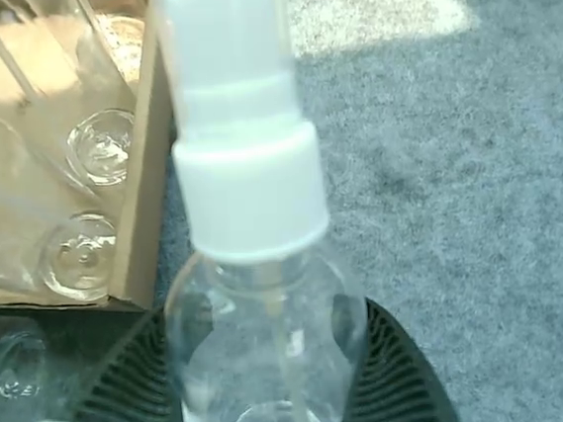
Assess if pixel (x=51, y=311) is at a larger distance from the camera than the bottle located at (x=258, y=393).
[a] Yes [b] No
[a] Yes

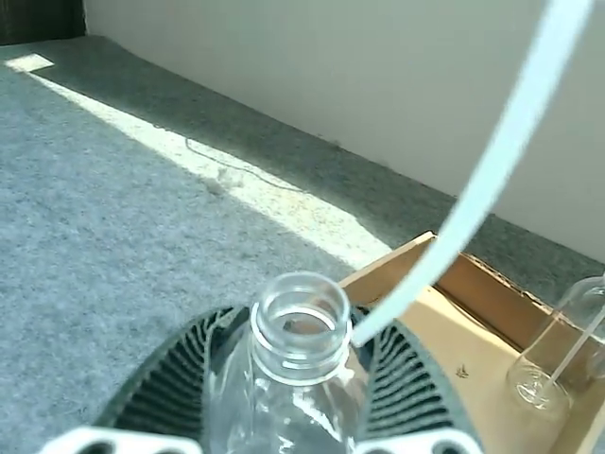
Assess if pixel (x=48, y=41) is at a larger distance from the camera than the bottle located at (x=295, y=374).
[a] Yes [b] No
[a] Yes

